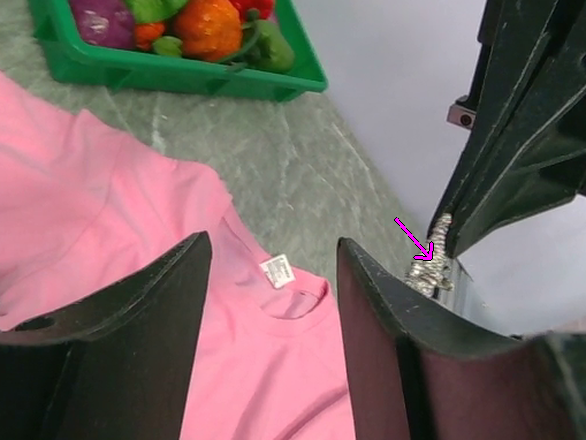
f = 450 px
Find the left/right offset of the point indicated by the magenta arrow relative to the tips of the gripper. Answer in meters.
Right: 0.052 m.
